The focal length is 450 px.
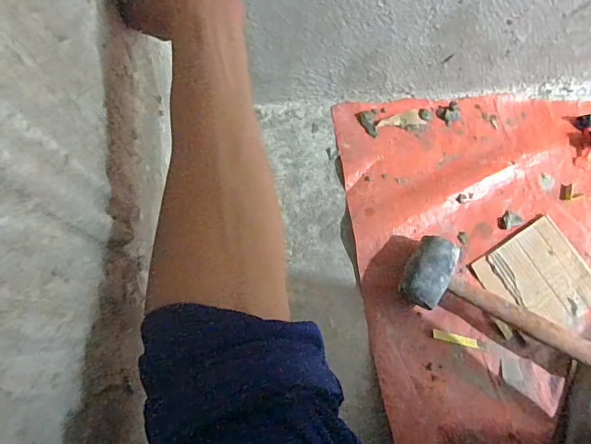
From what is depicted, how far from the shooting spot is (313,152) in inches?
28.40

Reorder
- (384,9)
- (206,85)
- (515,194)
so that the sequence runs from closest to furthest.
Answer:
(206,85) → (384,9) → (515,194)

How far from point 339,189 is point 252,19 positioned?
28.0 centimetres

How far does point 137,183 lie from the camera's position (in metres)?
0.367

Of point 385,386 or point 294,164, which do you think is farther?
point 294,164

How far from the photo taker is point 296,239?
27.35 inches

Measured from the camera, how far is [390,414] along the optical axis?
1.990ft

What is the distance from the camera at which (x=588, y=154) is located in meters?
0.714

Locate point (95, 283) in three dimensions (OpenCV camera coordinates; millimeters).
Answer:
(-113, 35, 263)

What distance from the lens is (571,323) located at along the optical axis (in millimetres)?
651

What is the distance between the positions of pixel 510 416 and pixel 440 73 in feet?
1.627

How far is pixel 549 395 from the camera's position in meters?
0.613

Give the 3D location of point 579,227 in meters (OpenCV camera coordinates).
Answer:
(0.442, 0.009, 0.689)

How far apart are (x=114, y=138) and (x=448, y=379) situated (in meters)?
0.531

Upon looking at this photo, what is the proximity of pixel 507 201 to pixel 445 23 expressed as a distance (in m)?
0.290

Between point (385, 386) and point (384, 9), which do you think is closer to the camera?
point (384, 9)

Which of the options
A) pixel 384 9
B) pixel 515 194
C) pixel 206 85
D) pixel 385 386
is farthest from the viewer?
pixel 515 194

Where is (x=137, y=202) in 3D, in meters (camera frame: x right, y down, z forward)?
(-0.122, -0.015, 0.358)

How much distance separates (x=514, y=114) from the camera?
742 mm

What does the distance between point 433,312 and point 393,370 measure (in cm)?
10.2

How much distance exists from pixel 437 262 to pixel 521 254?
15.6 cm

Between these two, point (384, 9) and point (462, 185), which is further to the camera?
point (462, 185)

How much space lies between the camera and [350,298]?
66.7cm
